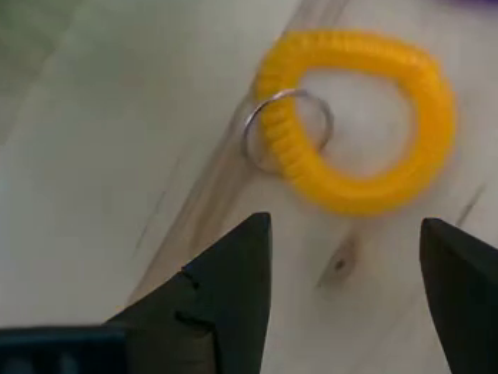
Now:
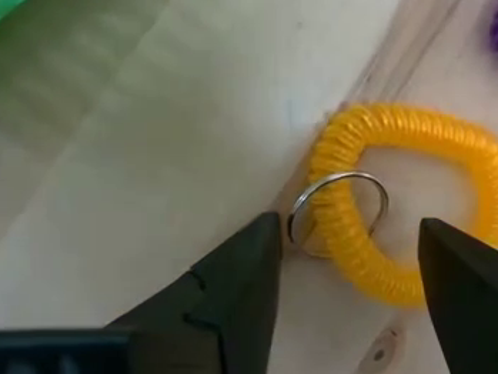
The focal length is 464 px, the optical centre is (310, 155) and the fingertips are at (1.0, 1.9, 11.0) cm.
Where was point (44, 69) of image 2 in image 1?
[9, 16]
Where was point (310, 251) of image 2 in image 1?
[267, 169]
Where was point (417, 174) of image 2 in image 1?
[357, 92]
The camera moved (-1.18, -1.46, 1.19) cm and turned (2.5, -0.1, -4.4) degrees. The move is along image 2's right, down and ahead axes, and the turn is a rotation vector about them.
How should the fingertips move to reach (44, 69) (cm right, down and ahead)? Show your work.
In image 1: (9, 16)
Lens distortion: small
Without the rotation = (9, 16) rotated by (-2.5, 0.1, 4.4) degrees = (25, 16)
Disparity in y = 16 - 69 = -53 px
Pixels from centre = 16 - 155 = -139 px
Depth = (focal length * move down - pixels from centre * move ahead) / disparity = (464 * (-1.46) - (-139) * 1.19) / (-53) = (-677.44 - (-165.41)) / (-53) = -512.03 / (-53) = 9.7 cm
Right of the camera = (x - centre x) * depth / focal length = (44 - 310) * 9.7 / 464 = -5.6 cm
Down from the camera = (y - centre y) * depth / focal length = (69 - 155) * 9.7 / 464 = -1.8 cm
Offset = (right, down, depth) - fingertips = (-5.6, -1.8, 9.7) - (1.0, 1.9, 11.0) = (-6.6, -3.7, -1.3) cm
Is that point where the fingertips would close? no
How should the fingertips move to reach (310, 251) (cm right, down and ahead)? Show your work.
In image 1: (267, 169)
Lens distortion: small
Without the rotation = (267, 169) rotated by (-2.5, 0.1, 4.4) degrees = (266, 186)
Disparity in y = 186 - 251 = -65 px
Pixels from centre = 186 - 155 = 31 px
Depth = (focal length * move down - pixels from centre * move ahead) / disparity = (464 * (-1.46) - 31 * 1.19) / (-65) = (-677.44 - 36.89) / (-65) = -714.33 / (-65) = 11.0 cm
Right of the camera = (x - centre x) * depth / focal length = (310 - 310) * 11.0 / 464 = 0.0 cm
Down from the camera = (y - centre y) * depth / focal length = (251 - 155) * 11.0 / 464 = 2.3 cm
Offset = (right, down, depth) - fingertips = (0.0, 2.3, 11.0) - (1.0, 1.9, 11.0) = (-1.0, 0.4, 0.0) cm
Is that point where the fingertips would close? yes
